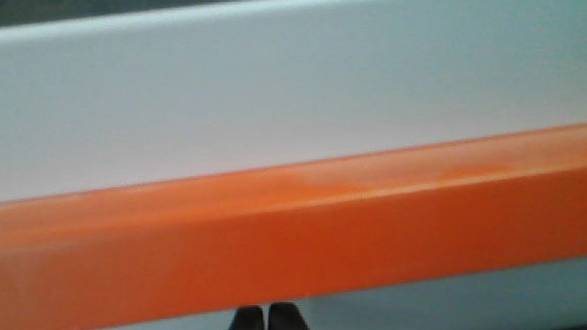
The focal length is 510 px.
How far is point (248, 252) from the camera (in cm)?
10.4
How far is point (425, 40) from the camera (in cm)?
11.4
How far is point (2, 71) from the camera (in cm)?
10.9
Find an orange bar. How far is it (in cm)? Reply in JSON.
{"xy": [68, 264], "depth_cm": 10.2}
